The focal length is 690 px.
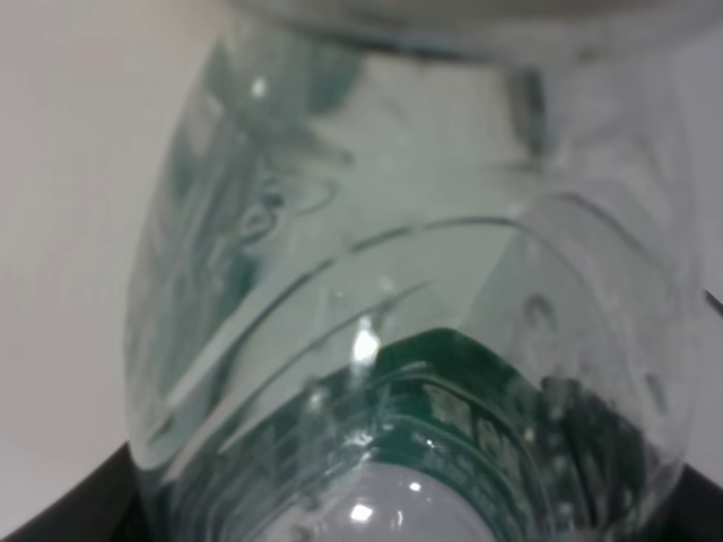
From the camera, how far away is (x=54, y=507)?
0.266 feet

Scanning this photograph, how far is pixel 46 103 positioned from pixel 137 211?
0.177 feet

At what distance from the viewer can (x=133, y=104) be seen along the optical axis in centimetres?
18.7

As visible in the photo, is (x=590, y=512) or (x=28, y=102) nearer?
(x=590, y=512)

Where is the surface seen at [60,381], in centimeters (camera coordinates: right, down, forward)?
(-11.2, 4.1, 25.6)

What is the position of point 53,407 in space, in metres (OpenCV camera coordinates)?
(-0.119, 0.052, 0.266)

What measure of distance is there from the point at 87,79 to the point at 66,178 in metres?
0.031

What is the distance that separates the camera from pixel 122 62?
0.174 m

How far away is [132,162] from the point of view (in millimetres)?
201

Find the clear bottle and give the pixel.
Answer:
(395, 340)

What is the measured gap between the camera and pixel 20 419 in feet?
0.849

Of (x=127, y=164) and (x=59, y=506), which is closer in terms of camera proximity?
(x=59, y=506)

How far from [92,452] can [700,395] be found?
277 millimetres

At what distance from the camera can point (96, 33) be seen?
163 mm

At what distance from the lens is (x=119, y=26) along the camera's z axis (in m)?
0.166

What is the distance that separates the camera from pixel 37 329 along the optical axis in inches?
8.92

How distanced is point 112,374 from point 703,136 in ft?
0.848

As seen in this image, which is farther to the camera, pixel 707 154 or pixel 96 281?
pixel 707 154
